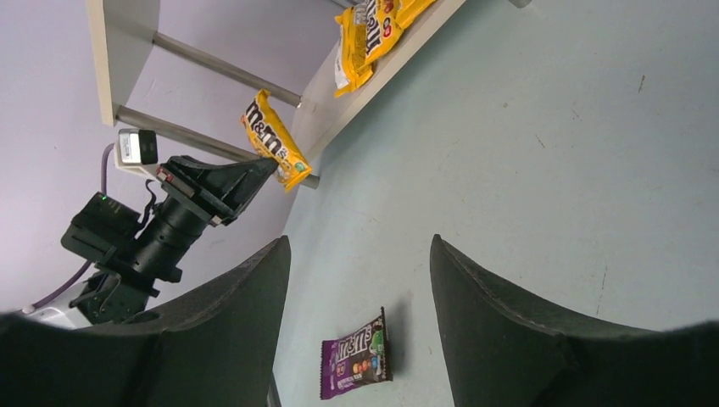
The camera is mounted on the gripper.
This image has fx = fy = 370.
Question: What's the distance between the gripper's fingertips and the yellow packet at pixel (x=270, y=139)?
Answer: 31.9 centimetres.

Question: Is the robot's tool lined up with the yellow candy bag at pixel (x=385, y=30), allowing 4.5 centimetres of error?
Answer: No.

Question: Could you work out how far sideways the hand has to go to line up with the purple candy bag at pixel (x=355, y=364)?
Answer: 0.5 centimetres left.

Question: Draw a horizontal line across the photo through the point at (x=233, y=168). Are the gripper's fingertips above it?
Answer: No.

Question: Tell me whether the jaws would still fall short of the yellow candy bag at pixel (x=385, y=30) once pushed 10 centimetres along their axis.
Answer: Yes.

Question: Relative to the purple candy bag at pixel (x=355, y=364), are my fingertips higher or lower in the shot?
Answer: Higher.

